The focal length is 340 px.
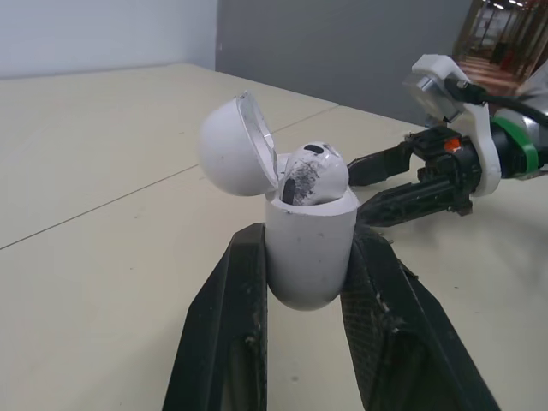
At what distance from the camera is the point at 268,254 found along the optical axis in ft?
0.254

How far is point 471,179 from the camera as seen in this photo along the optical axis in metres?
0.234

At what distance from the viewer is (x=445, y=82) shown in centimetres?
22.2

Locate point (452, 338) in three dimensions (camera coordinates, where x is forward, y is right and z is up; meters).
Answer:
(0.060, 0.032, -0.024)

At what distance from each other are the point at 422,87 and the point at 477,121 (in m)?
0.043

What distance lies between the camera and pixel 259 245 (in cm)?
7.5

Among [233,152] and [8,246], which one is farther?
[8,246]

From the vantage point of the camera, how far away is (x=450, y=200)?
9.37 inches

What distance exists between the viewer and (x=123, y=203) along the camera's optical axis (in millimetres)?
266

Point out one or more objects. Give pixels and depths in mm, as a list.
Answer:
- case (308, 249): 70 mm

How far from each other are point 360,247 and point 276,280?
0.067 ft

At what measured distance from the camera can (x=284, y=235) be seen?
71mm

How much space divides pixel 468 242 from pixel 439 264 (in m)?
0.051

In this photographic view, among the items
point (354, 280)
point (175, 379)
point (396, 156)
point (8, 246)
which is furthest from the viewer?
point (396, 156)

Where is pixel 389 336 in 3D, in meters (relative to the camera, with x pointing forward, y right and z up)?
(0.060, 0.021, -0.024)

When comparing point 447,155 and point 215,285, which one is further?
point 447,155

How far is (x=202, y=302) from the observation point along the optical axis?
2.53 inches

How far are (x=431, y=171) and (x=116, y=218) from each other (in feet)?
0.774
